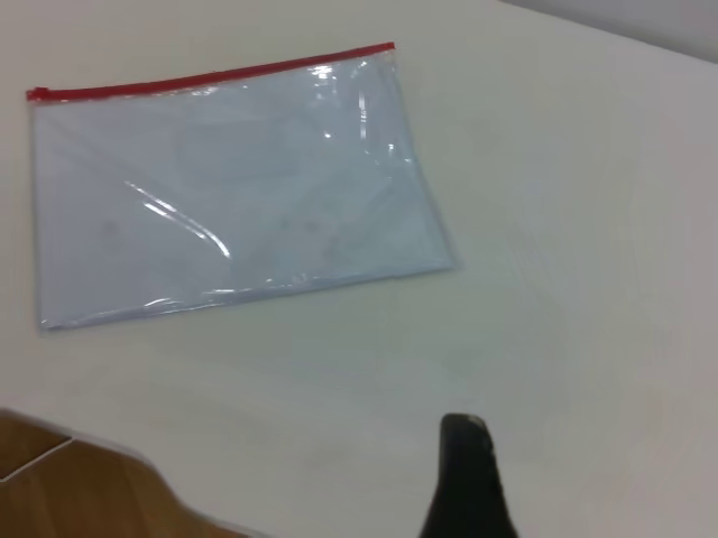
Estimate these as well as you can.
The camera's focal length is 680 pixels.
The breadth of the bag is about 31.2 cm.
